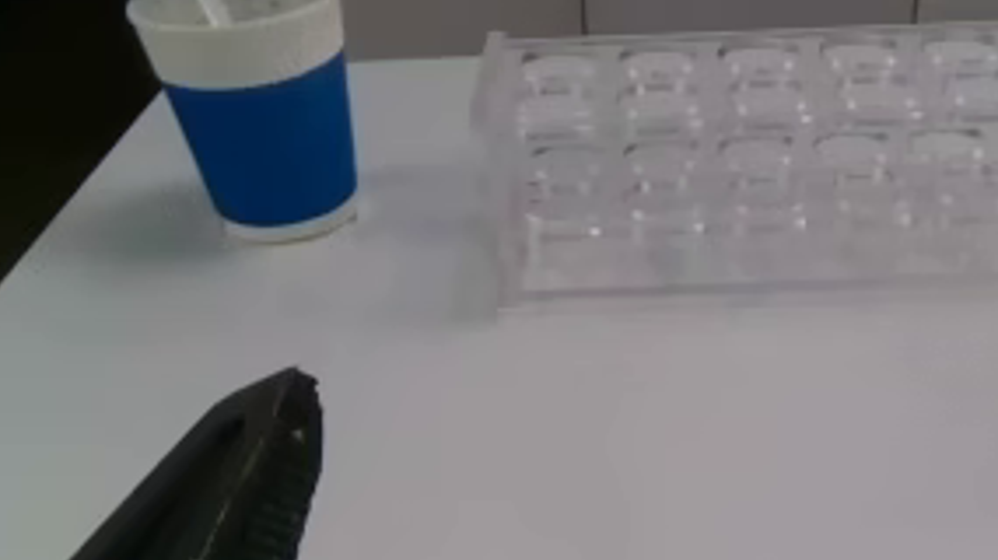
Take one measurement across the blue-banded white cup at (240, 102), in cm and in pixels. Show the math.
Real size ≈ 6.4 cm
Opposite edges: (173, 108), (347, 94)
Size in pixels = sqrt((347 - 173)^2 + (108 - 94)^2) = 175 px
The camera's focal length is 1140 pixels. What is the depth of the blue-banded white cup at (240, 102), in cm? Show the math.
Depth = focal length * real size / size in pixels = 1140 * 6.4 / 175 = 41.7 cm
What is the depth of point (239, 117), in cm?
41.7
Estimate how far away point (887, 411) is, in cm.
36.1
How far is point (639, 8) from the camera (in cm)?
137.6
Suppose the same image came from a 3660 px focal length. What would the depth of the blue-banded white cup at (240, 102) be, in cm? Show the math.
Depth = focal length * real size / size in pixels = 3660 * 6.4 / 175 = 133.9 cm
